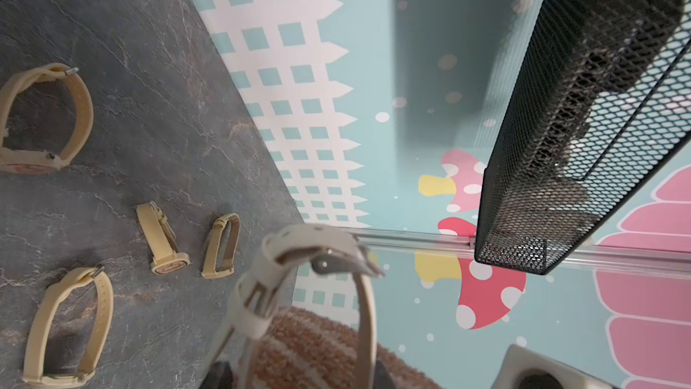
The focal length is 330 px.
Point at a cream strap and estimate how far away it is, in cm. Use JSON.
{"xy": [79, 277], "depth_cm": 23.4}
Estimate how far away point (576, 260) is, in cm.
71.1
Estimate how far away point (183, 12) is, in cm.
35.3
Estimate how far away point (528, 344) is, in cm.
67.2
